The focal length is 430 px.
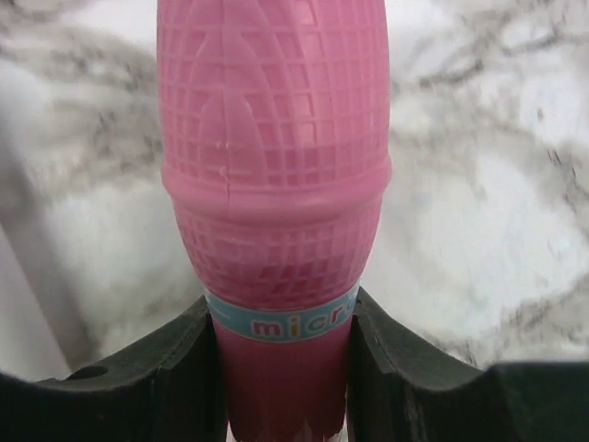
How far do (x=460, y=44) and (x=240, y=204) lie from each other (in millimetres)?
142

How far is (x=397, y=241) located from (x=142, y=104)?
10.9cm

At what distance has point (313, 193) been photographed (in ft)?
0.231

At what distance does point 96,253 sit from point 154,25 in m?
0.077

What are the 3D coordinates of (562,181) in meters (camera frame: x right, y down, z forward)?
(0.126, -0.019, 0.195)

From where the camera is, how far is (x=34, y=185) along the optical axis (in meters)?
0.135

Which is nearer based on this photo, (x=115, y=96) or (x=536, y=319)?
(x=115, y=96)

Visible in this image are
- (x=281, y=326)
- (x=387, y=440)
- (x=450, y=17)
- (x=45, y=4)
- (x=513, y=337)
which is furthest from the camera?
(x=513, y=337)

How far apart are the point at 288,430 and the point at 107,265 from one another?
83mm

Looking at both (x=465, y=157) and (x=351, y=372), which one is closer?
(x=351, y=372)

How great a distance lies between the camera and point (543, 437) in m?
0.029

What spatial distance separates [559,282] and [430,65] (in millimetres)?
126

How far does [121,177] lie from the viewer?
14.2 centimetres

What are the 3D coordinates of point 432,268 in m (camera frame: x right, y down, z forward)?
(0.060, 0.021, 0.182)

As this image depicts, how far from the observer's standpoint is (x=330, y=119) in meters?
0.067

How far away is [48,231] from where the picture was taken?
0.138 m

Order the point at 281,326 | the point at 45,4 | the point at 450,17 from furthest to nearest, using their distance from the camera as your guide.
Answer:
1. the point at 450,17
2. the point at 45,4
3. the point at 281,326

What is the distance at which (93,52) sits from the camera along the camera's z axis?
135 mm

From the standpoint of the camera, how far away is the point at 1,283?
0.117 m

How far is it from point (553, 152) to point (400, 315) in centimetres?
10.3

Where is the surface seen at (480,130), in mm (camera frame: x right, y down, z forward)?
(79, -38, 178)

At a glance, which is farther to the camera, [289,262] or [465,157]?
[465,157]

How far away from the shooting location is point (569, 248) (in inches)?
7.96
